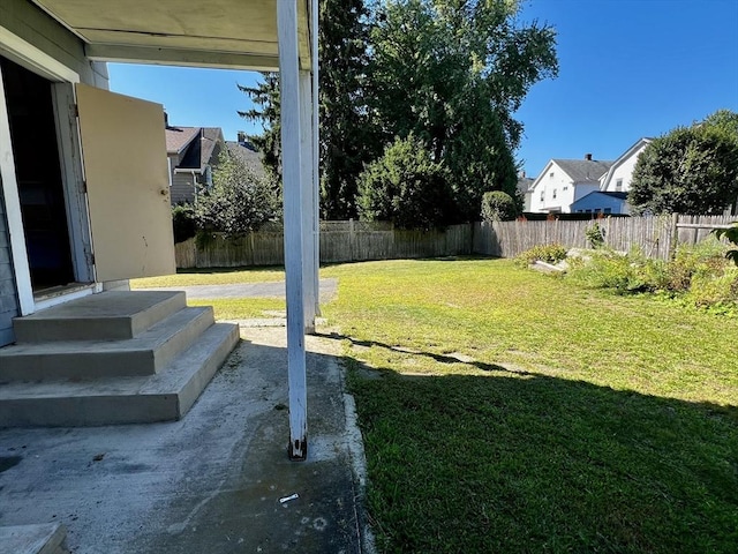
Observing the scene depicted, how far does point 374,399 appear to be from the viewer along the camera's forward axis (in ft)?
8.57

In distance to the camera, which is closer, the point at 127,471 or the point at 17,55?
the point at 127,471

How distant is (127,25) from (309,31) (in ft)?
5.31

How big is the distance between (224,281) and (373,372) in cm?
764

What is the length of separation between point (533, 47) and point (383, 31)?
25.1 ft

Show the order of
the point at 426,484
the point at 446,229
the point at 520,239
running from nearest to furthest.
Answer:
the point at 426,484
the point at 520,239
the point at 446,229

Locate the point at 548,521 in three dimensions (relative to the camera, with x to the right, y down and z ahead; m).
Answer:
(0.75, 1.01, 1.54)

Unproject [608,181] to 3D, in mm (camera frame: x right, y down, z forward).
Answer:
(17304, -6880, 26750)

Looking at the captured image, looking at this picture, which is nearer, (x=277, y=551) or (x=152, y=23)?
(x=277, y=551)

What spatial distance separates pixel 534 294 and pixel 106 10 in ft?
21.6

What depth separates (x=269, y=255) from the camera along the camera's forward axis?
13.5 meters

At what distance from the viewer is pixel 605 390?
2848mm

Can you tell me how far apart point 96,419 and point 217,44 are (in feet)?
11.2

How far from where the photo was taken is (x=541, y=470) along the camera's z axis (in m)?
1.87

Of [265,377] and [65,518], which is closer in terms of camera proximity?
[65,518]

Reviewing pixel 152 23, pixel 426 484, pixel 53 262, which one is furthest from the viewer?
pixel 53 262

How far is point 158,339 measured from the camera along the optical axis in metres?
2.62

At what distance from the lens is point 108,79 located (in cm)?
418

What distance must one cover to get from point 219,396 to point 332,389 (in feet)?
2.60

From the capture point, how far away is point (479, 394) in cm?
274

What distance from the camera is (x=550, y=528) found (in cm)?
150

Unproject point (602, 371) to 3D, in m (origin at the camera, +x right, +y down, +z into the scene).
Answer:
(2.05, 0.82, 3.25)

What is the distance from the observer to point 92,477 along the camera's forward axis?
1749 millimetres
